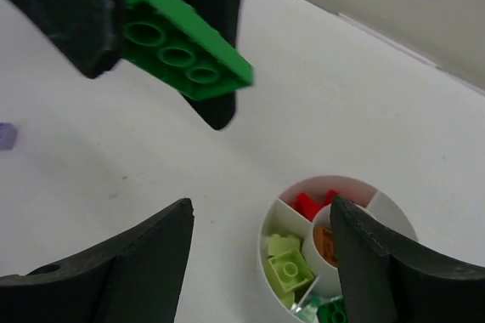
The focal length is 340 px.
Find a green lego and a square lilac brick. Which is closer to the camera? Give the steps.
Green lego: at (171, 42), depth ≈ 11.6 cm
Square lilac brick: at (8, 131), depth ≈ 43.1 cm
Comparison: 11.6 < 43.1
Closer to the camera: green lego
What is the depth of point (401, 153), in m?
0.476
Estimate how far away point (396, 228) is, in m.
0.329
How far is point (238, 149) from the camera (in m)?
0.461
